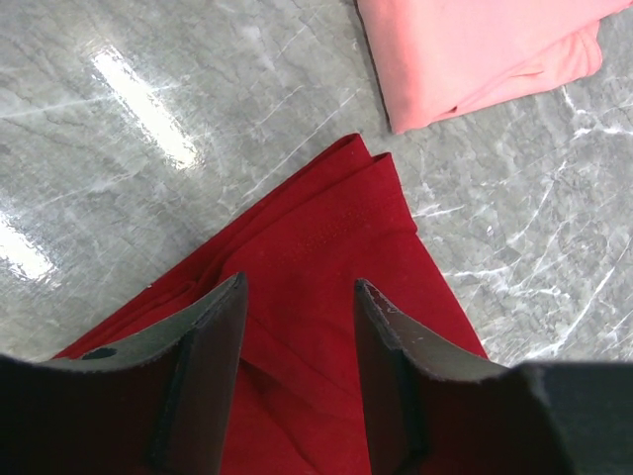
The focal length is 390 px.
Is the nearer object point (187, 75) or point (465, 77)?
point (187, 75)

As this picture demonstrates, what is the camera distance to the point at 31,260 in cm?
16.4

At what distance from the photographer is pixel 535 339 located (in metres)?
0.323

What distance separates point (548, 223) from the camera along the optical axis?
12.03 inches

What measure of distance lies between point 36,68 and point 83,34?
2.4 centimetres

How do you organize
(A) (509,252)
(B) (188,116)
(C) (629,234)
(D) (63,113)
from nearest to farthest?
(D) (63,113) → (B) (188,116) → (A) (509,252) → (C) (629,234)

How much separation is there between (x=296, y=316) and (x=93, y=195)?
0.117m

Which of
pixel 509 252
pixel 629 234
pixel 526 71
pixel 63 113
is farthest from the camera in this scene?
pixel 629 234

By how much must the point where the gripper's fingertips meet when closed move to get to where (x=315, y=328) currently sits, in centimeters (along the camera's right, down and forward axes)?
(0.6, 3.2, 7.1)

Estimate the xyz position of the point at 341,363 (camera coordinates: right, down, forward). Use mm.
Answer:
(16, 73, 228)

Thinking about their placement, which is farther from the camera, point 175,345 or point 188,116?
point 188,116

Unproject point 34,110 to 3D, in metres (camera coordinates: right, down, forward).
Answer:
(-0.115, -0.053, 0.157)

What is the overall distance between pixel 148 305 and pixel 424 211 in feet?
0.563

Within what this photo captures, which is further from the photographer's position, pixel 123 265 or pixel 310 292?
pixel 310 292

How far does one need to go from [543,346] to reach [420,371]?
32.9 centimetres

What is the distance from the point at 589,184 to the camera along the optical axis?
320 millimetres

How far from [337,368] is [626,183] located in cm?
31.6

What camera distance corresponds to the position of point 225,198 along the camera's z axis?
0.640 feet

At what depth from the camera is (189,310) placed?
10.5 cm

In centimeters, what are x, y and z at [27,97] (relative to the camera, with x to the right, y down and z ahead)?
(-11.7, -5.8, 15.5)

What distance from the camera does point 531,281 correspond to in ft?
1.011

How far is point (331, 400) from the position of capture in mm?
231

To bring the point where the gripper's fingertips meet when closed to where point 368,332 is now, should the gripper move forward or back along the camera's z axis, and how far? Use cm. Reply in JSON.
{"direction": "back", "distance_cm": 4.0}

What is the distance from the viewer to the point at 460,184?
26.0 centimetres

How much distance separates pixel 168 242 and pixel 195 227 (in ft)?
0.048

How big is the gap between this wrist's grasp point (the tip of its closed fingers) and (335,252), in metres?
0.072

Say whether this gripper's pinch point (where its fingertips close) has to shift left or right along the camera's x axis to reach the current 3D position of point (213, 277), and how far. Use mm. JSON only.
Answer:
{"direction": "left", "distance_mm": 45}
